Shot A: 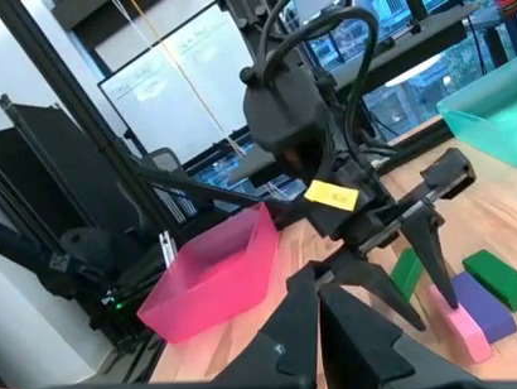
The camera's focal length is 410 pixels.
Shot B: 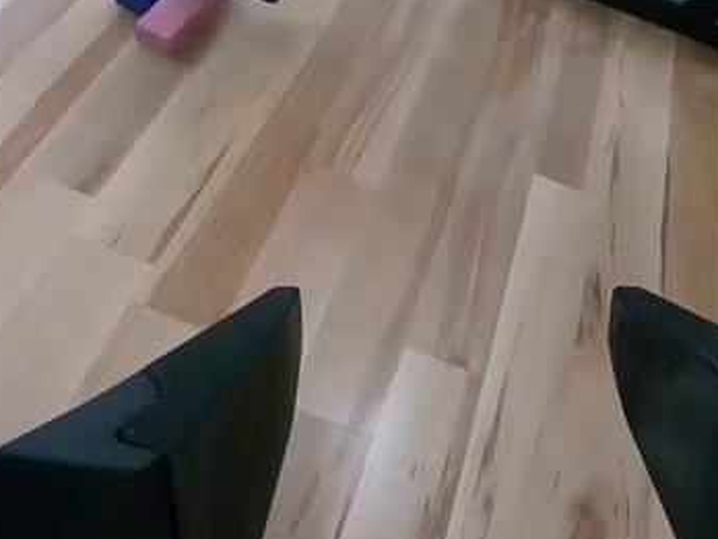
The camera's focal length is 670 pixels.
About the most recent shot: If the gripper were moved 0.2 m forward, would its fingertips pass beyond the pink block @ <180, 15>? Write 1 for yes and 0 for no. 0
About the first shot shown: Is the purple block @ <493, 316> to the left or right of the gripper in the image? right
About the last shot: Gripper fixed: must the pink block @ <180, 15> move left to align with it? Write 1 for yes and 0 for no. 0
